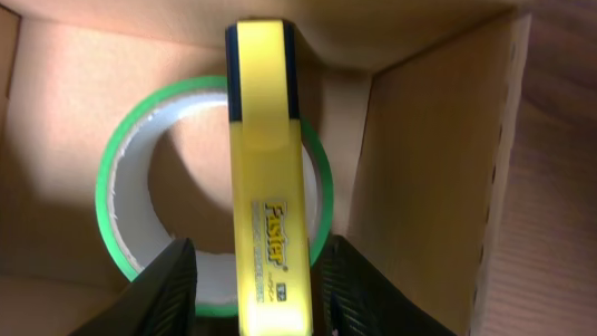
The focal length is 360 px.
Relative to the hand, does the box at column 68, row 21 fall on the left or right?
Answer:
Left
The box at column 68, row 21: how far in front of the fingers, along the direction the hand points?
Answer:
11 cm
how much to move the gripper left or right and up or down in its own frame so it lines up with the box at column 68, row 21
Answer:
9 cm to the left, 5 cm up
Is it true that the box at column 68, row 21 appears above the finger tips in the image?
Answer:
Yes
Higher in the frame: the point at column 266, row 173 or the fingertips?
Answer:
The point at column 266, row 173
